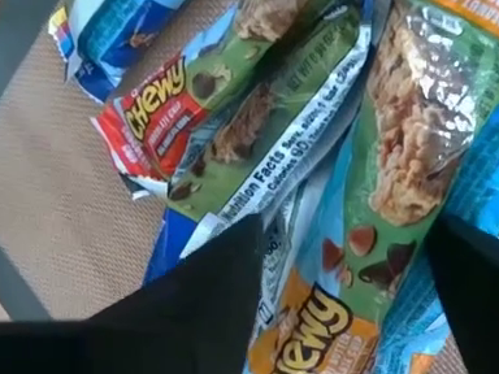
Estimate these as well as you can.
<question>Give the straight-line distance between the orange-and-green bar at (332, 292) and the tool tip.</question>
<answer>About 0.016 m.</answer>
